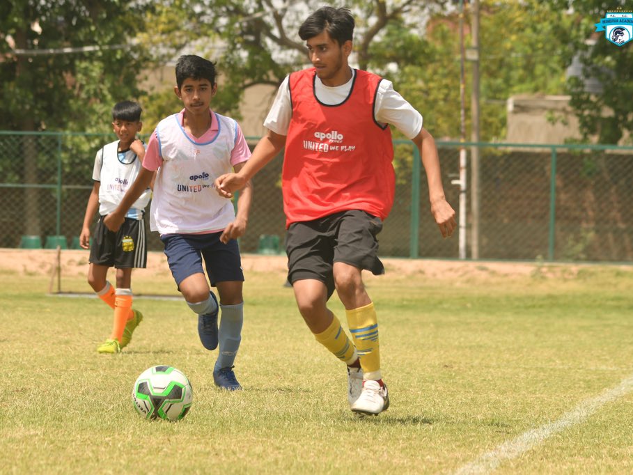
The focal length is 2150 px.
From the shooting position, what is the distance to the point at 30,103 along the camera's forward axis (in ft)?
144

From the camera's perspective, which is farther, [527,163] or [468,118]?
[468,118]

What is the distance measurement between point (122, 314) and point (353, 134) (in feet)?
20.0

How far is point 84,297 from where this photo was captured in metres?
28.7

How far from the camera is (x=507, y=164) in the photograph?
4659 centimetres

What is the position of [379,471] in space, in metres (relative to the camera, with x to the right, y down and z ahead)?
(0.24, 0.89, 8.15)

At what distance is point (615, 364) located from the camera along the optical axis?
1661cm

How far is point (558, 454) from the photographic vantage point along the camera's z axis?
9094 millimetres

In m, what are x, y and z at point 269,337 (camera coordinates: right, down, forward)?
(-0.43, 0.91, 19.53)

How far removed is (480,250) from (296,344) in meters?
27.4

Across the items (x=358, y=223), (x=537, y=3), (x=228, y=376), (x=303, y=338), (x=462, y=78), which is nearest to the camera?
(x=358, y=223)

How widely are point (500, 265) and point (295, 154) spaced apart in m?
24.6

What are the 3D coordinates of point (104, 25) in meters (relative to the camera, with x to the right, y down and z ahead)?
(-4.57, -4.58, 46.31)

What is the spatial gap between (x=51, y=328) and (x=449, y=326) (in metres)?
5.28

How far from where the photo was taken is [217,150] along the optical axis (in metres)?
13.0

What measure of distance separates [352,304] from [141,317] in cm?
672

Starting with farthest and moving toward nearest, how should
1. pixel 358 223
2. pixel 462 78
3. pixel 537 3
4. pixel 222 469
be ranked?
pixel 462 78
pixel 537 3
pixel 358 223
pixel 222 469

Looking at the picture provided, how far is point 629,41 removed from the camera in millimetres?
40763

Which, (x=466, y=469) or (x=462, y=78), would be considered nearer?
(x=466, y=469)

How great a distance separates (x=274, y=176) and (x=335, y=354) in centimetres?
3432

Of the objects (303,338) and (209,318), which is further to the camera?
(303,338)

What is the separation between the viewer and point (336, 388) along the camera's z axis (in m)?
13.2

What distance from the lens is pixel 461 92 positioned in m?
50.1
